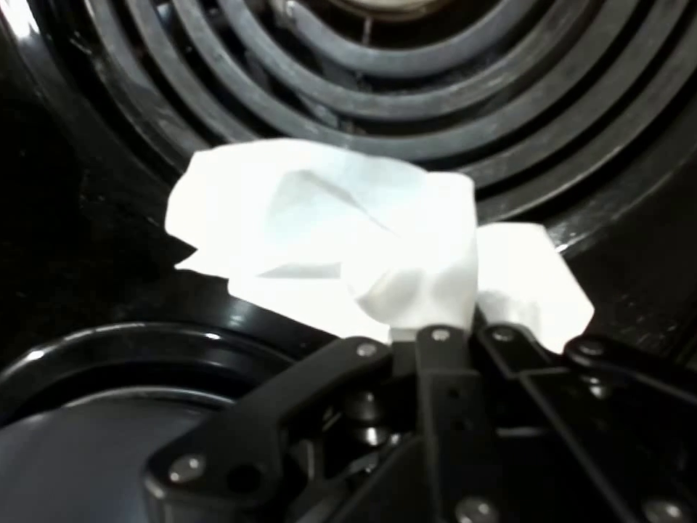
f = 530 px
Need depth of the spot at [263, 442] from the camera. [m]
0.09

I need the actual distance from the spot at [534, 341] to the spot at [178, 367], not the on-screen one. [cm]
12

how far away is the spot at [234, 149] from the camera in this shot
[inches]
6

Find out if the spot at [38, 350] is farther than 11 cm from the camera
Yes.

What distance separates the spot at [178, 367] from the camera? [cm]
19

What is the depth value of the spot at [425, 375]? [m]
0.10

